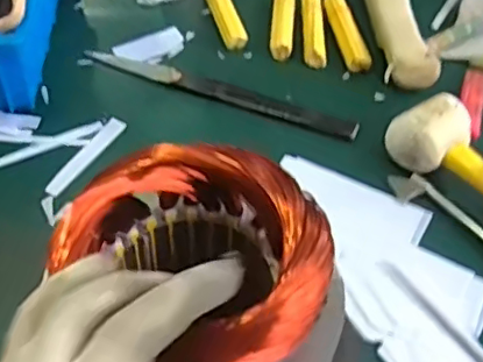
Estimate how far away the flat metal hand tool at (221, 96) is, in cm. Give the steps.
Opposite edges: (87, 51), (357, 133)
Real size across the line of sight ~ 26.3 cm
Size in the image = sqrt((357 - 87)**2 + (133 - 51)**2) = 282 px
Focal length ~ 660 px
Depth = focal length * real size / size in the image = 660 * 26.3 / 282 = 61.6 cm
